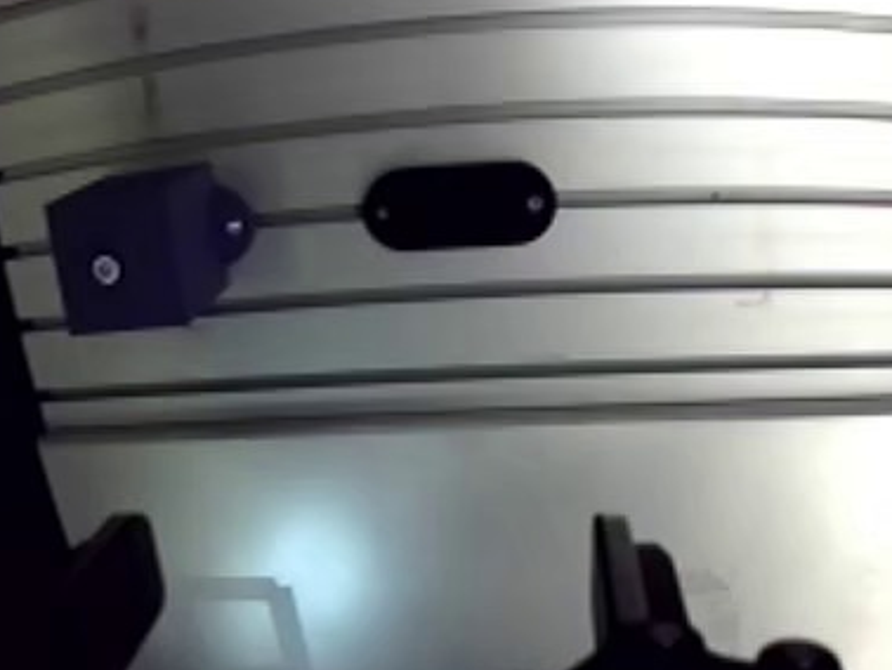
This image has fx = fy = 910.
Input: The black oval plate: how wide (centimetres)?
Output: 4.4 cm
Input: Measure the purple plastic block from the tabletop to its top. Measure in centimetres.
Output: 7.4 cm
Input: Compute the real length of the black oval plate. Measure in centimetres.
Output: 10.5 cm
